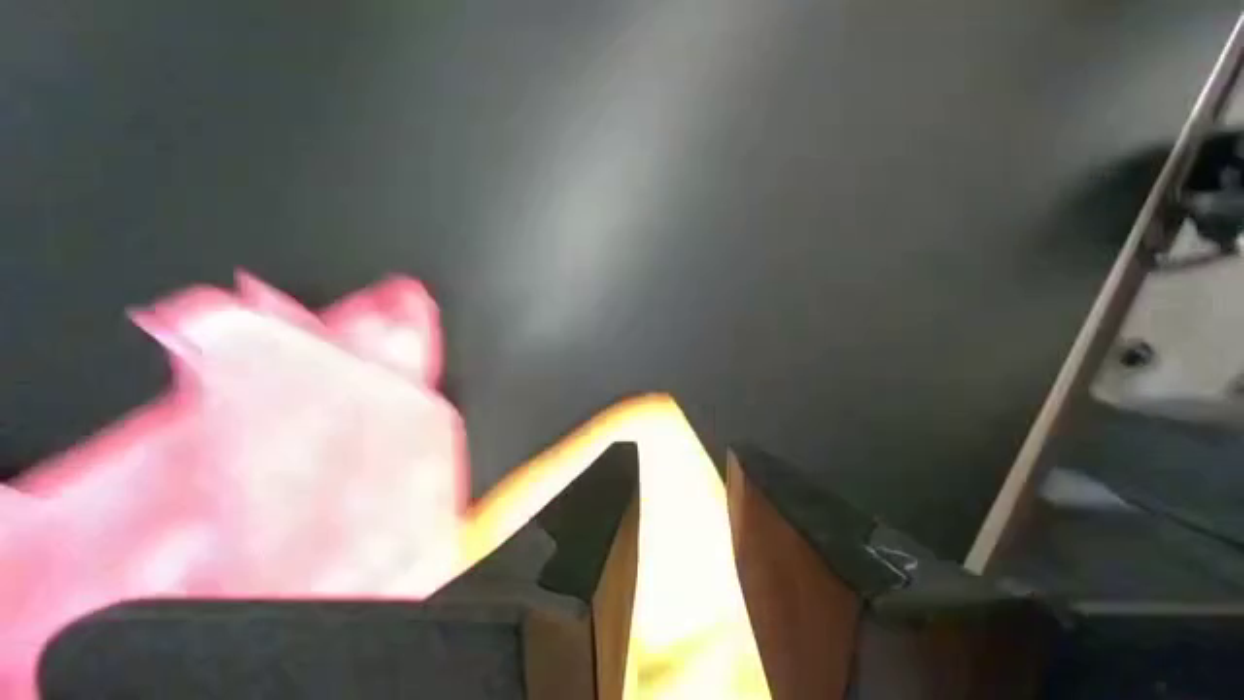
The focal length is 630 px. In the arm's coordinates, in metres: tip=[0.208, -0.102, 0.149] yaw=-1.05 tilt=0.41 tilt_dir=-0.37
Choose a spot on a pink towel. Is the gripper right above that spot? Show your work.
Pink towel: pixel (292, 448)
Where the gripper would land: (530, 367)
Offset right in the picture: about -0.084 m
Offset up in the picture: about -0.019 m
Picture right, in the arm's axes = (cos(yaw), sin(yaw)) = (cos(-1.05), sin(-1.05)) = (0.498, -0.867)
Picture up, in the arm's axes = (-sin(yaw), cos(yaw)) = (0.867, 0.498)
Move = offset right * picture right + offset up * picture up = -0.084 * (0.498, -0.867) + (-0.019) * (0.867, 0.498) = (-0.058, 0.063) m
Goal = tip + move = (0.208, -0.102) + (-0.058, 0.063) = (0.150, -0.039) m
Distance to move = sqrt((-0.058)^2 + 0.063^2) = 0.086 m
Lined up (within 0.02 m)? 0.086 >= 0.02, so no
